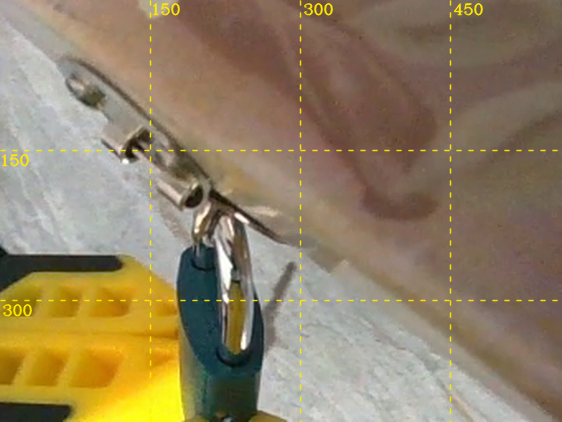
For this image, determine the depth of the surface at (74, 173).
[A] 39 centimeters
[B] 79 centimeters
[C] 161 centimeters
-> A
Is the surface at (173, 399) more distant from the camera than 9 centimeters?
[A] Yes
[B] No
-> A
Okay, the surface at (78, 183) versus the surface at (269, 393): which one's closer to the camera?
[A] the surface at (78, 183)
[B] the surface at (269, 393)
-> B
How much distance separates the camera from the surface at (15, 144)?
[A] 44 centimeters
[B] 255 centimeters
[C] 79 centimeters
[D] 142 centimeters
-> A
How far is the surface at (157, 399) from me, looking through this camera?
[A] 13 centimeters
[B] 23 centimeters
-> A
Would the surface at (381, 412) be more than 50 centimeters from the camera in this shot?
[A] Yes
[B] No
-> B
